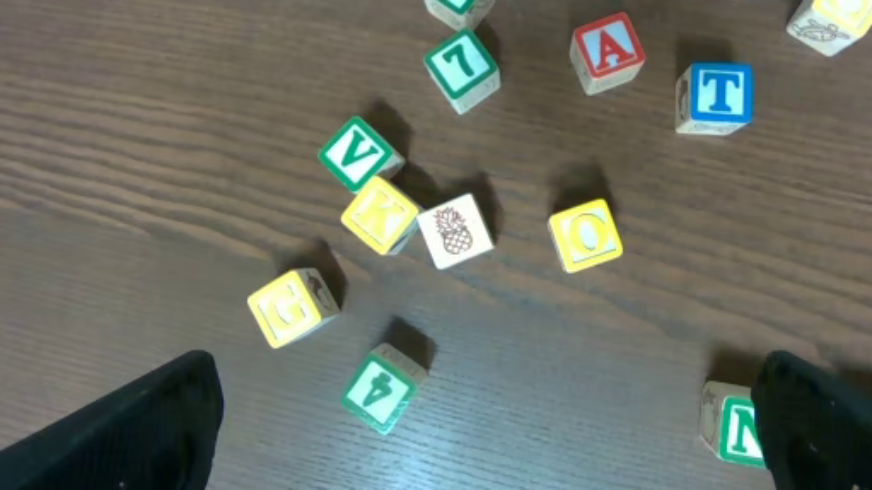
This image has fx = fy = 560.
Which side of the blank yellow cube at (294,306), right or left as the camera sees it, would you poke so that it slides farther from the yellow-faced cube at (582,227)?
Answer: Right
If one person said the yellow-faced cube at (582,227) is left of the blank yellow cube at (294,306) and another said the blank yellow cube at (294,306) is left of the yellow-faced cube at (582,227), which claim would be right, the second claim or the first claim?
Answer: The second claim
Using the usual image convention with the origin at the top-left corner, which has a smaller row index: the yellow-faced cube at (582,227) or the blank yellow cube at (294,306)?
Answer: The yellow-faced cube
